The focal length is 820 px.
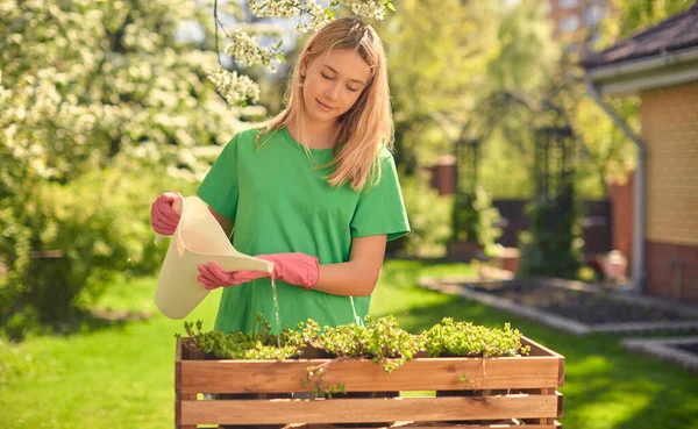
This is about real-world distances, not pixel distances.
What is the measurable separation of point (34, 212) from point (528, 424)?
689 centimetres

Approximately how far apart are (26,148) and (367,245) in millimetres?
4544

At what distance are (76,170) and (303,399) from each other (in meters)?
7.66

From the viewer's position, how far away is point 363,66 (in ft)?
7.74

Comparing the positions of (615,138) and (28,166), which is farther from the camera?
(615,138)

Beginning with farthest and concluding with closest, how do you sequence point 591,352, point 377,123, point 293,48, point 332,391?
point 293,48, point 591,352, point 377,123, point 332,391

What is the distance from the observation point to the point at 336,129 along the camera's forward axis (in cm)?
253

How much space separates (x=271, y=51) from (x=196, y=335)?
1.55 meters

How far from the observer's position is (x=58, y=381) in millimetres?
6121

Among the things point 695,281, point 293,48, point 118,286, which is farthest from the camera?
point 293,48

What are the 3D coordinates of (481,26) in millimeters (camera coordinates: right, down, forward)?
(4209, -6008, 26109)

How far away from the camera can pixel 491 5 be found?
92.7 ft

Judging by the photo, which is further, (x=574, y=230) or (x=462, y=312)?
(x=574, y=230)

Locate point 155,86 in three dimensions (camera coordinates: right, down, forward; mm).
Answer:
(-2254, -1489, 9531)

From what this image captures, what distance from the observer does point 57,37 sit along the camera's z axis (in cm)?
780

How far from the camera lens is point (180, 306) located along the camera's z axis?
229 cm

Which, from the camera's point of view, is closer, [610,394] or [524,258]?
[610,394]

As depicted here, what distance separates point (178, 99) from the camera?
9.77m

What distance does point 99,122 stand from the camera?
27.8ft

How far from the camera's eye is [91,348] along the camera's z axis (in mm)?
7309

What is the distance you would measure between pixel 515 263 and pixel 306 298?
1199cm

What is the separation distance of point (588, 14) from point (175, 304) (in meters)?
57.0

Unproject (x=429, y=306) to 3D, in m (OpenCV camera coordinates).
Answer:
(0.96, 1.09, 9.76)
